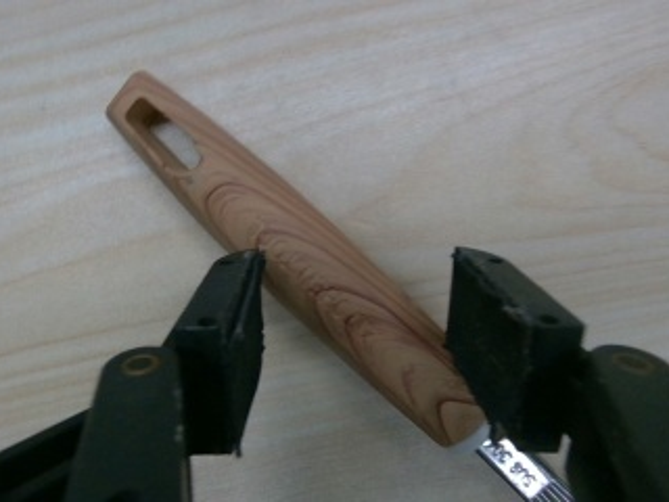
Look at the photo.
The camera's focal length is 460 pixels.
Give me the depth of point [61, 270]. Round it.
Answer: The depth is 0.12 m.
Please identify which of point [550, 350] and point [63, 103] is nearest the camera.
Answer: It's point [550, 350].
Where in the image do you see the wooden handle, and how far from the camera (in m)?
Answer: [295, 256], 0.10 m
